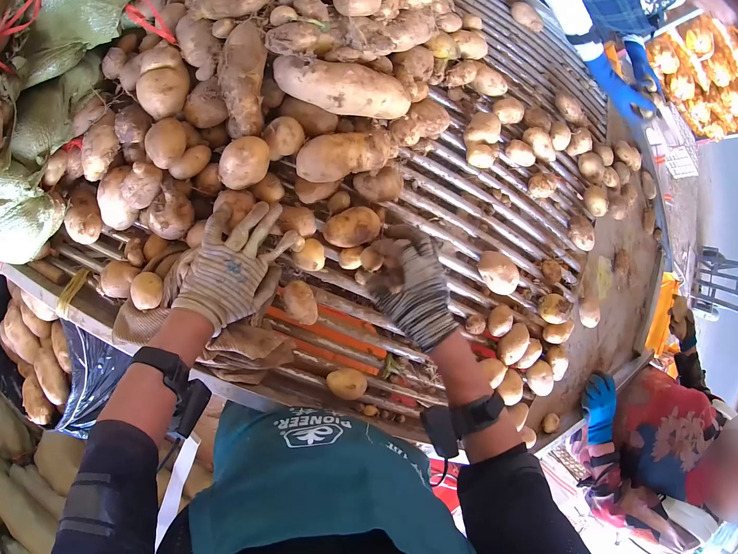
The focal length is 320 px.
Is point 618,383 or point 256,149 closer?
point 256,149

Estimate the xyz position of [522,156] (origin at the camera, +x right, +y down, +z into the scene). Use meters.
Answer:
(0.262, -0.204, 0.468)

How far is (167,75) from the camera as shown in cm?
25.2

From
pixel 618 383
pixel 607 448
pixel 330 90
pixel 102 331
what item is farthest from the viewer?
pixel 618 383

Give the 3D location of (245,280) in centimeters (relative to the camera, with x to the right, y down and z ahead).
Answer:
(-14.1, 0.3, 34.7)

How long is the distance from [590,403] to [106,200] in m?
0.942

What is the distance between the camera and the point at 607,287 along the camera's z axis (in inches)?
23.20

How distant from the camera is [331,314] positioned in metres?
0.444

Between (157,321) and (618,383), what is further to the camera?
(618,383)

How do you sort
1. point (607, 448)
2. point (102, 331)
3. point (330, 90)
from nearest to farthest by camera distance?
1. point (330, 90)
2. point (102, 331)
3. point (607, 448)

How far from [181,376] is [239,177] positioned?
8.51 inches

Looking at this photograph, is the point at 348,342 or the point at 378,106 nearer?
the point at 378,106

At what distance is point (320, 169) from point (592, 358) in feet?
2.258

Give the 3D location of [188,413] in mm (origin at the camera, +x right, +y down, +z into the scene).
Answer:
(-185, 140, 269)

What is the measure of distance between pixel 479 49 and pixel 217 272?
525 mm

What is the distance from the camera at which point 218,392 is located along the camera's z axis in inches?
14.52

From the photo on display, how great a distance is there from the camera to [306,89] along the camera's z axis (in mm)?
293

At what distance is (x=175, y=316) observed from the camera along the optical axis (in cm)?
29.8

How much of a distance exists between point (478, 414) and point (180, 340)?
0.338 m

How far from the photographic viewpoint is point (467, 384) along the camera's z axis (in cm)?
35.5

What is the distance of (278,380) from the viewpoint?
443 millimetres

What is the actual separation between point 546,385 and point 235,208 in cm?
58.3

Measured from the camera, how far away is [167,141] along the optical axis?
27.5 centimetres
